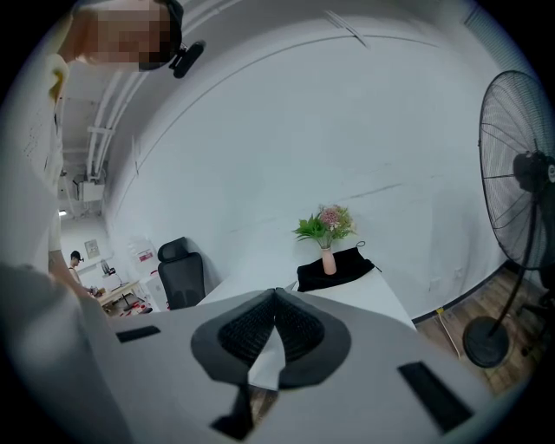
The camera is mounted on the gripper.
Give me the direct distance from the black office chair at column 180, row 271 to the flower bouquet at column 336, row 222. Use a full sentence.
A string stretched from the black office chair at column 180, row 271 to the flower bouquet at column 336, row 222 would measure 115.3 centimeters.
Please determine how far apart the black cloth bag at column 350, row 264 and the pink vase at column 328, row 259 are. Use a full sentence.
The real-world distance between the black cloth bag at column 350, row 264 and the pink vase at column 328, row 259 is approximately 11.7 centimeters.
